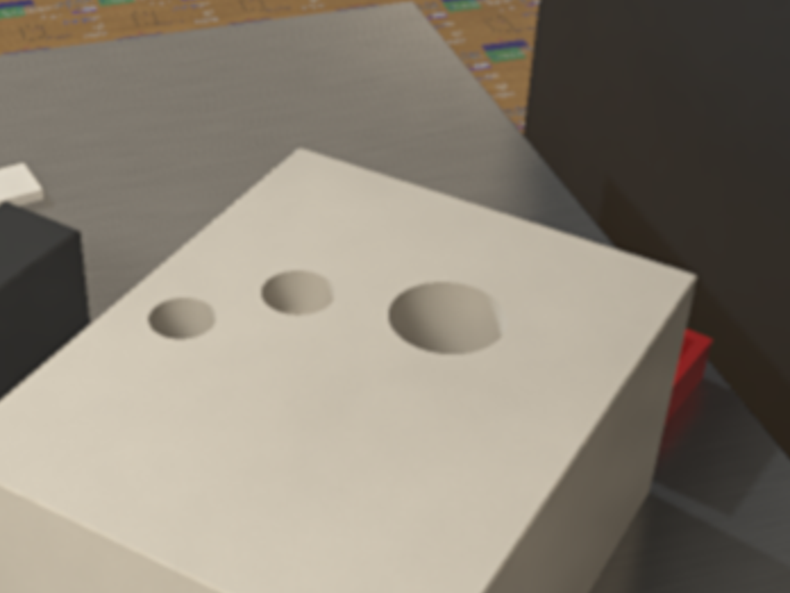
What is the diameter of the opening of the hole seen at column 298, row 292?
approx. 0.02 m
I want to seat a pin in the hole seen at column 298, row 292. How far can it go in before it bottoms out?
approx. 0.01 m
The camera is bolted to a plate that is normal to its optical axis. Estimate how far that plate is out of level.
approx. 53 deg
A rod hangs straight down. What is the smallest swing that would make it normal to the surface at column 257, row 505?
approx. 0 deg
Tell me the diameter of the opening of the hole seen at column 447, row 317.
approx. 0.03 m
